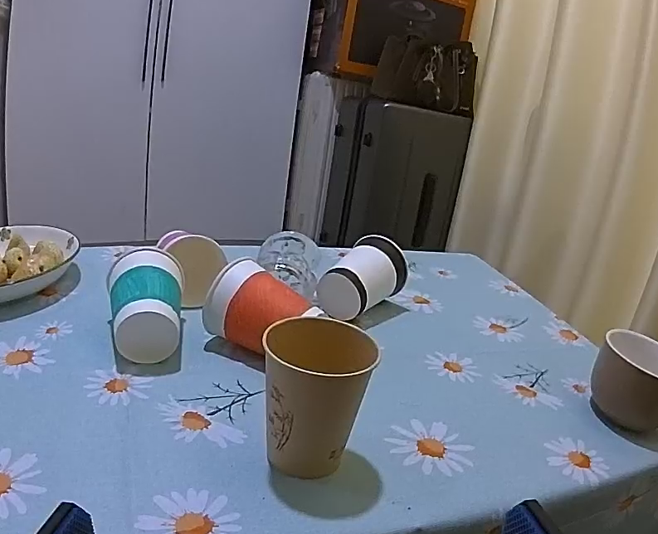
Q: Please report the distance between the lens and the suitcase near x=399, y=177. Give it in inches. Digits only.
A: 55.9
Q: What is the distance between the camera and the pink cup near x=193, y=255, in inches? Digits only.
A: 19.8
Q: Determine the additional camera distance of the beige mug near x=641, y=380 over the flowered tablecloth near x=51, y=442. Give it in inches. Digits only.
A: 3.6
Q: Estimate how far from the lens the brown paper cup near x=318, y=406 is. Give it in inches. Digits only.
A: 11.2
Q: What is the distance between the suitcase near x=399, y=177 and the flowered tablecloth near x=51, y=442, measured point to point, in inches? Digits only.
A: 49.0
